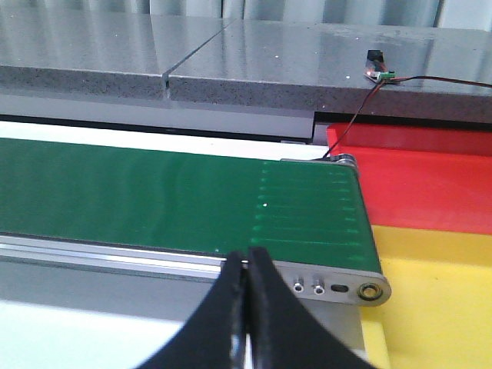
Is the yellow tray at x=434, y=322 within a radius of 100 mm around the gripper fingertips? Reply YES or NO.
NO
